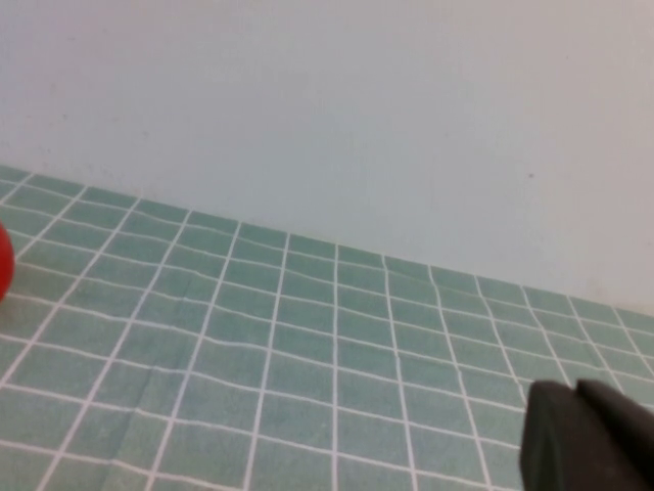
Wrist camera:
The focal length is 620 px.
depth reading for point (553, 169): 20.8 in
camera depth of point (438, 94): 19.6 in
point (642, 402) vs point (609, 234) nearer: point (642, 402)
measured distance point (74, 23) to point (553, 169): 15.9 in
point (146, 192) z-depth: 21.4 in
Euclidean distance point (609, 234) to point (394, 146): 8.4 in
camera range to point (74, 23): 18.7 in
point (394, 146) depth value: 20.5 in
